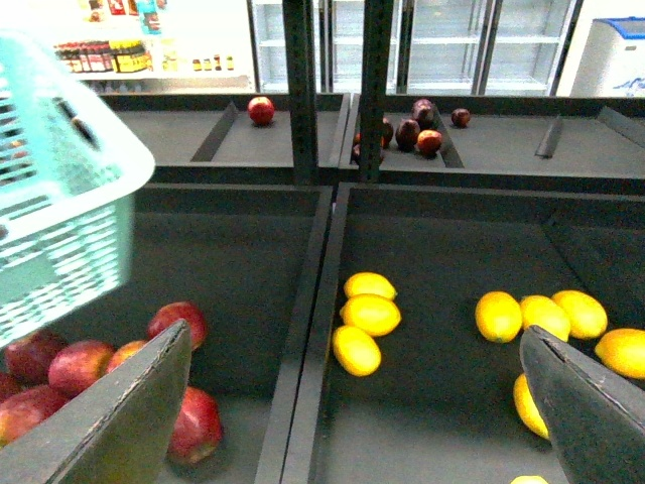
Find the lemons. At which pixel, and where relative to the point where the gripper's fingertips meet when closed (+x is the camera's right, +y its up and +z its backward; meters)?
(372,314), offset (0.068, -0.080, -0.514)

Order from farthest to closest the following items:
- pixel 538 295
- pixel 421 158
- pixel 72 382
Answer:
pixel 421 158 → pixel 538 295 → pixel 72 382

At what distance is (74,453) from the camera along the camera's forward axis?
60mm

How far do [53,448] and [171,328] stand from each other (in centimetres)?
3.5

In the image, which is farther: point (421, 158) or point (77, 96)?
point (421, 158)

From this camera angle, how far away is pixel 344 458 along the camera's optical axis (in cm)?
47.9

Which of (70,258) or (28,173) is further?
(28,173)

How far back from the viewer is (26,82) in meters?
0.470

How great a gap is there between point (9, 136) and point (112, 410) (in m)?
0.611

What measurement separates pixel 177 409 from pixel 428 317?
615mm

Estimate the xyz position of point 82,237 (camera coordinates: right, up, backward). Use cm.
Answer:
(-21.7, 0.9, -36.0)

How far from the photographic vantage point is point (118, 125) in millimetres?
368

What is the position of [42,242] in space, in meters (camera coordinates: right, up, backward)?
(-0.237, 0.004, -0.336)

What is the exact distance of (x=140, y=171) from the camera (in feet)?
1.148

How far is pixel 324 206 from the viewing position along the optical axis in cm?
85.5

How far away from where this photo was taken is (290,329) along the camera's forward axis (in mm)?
560

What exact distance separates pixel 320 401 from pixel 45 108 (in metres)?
0.482

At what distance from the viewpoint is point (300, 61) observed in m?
0.779
